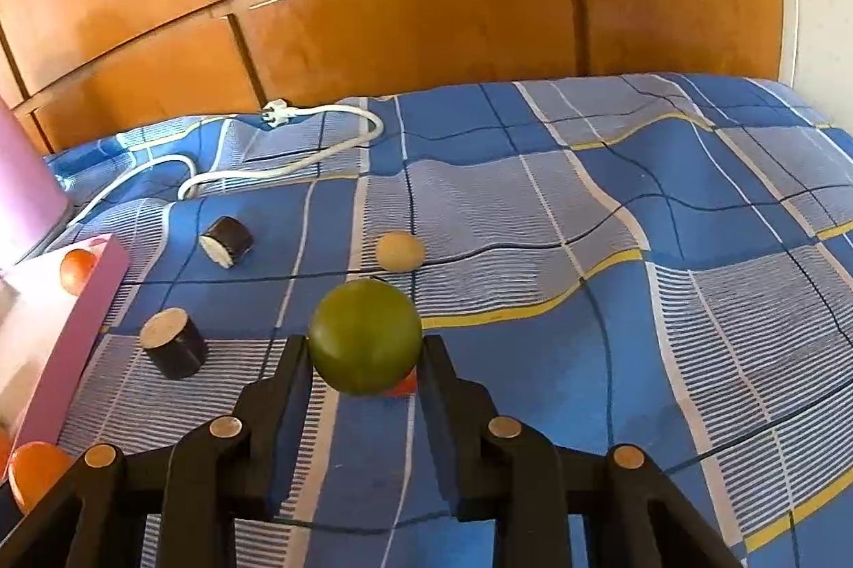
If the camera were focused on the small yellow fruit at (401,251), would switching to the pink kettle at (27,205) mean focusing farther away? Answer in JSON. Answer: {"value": "yes"}
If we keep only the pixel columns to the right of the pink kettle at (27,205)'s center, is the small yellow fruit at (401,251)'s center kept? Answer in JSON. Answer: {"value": "yes"}
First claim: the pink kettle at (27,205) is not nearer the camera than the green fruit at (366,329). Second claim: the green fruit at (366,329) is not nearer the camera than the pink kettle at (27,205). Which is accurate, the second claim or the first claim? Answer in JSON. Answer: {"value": "the first claim"}
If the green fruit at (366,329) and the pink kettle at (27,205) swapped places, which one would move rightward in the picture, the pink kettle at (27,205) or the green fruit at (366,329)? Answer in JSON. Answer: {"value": "the pink kettle"}
